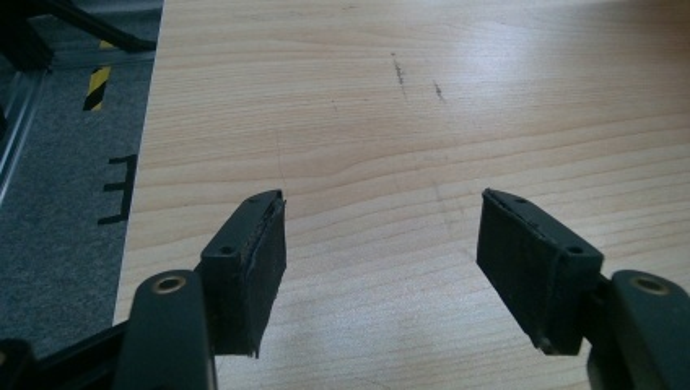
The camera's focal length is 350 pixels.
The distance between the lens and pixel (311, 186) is 16.4 cm.
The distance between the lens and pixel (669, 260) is 14.9 cm.
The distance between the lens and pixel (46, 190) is 68.5 cm.
